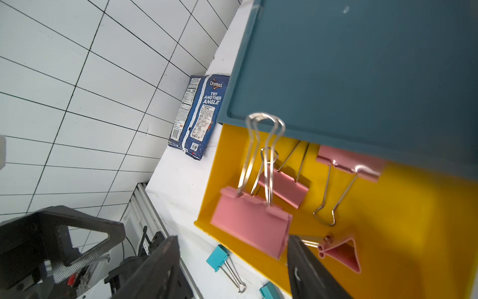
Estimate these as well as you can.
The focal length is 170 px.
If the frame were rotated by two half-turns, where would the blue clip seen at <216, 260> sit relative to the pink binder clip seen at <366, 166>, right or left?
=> left
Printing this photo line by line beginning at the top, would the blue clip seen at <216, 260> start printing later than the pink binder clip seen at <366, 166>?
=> yes
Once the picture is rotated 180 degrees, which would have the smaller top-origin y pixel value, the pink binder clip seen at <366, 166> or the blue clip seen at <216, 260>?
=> the blue clip
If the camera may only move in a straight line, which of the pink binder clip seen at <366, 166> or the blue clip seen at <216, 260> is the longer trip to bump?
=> the blue clip
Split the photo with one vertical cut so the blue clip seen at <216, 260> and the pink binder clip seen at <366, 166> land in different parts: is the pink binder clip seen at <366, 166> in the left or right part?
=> right
